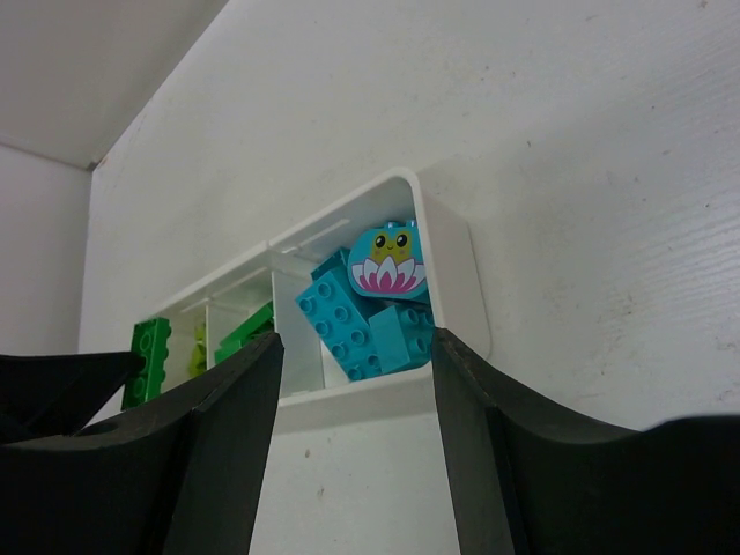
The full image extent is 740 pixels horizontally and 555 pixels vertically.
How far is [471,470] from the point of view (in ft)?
0.30

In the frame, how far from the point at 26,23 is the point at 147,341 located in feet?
1.57

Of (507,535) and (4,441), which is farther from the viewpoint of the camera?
(4,441)

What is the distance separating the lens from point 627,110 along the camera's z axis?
20.7 centimetres

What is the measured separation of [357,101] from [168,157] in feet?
1.11

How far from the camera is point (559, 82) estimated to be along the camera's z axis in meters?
0.23

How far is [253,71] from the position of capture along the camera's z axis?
1.476ft

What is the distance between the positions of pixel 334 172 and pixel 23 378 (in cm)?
23.5

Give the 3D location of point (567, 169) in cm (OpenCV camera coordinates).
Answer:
(9.5, -5.4, 22.2)

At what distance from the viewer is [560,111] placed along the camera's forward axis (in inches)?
8.98

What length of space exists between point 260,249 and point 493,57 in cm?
17.7

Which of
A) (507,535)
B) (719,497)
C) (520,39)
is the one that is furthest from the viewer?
(520,39)

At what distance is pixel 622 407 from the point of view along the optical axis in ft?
0.62

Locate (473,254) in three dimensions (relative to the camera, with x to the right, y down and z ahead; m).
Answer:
(0.055, -0.014, 0.249)

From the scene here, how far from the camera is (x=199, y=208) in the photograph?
0.48m

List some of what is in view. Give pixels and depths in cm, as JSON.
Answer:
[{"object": "cyan bricks", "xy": [364, 312], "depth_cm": 25.4}]

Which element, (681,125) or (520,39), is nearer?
(681,125)

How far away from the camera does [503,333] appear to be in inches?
9.09
